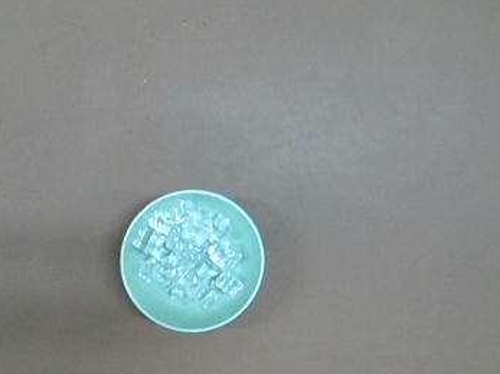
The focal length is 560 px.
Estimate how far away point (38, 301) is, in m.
0.570
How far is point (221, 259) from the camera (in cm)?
55.6
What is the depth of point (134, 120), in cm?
55.9
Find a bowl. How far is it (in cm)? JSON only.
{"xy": [153, 301], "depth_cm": 55.0}
